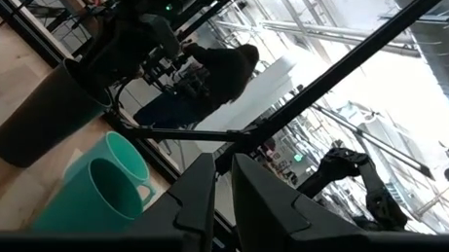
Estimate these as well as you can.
Would a ruler show the black cup at (67, 101) as wider than 0.05 metres? True or false?

True

If you measured the black cup at (67, 101) with a tape, what would you get along its longest side?

Approximately 0.139 metres

What's the z-distance of the teal cup at (95, 204) from the camera?

Approximately 0.287 metres

If you measured straight from the teal cup at (95, 204) to the black cup at (67, 101) with a ruler, what would you get?

Approximately 0.131 metres

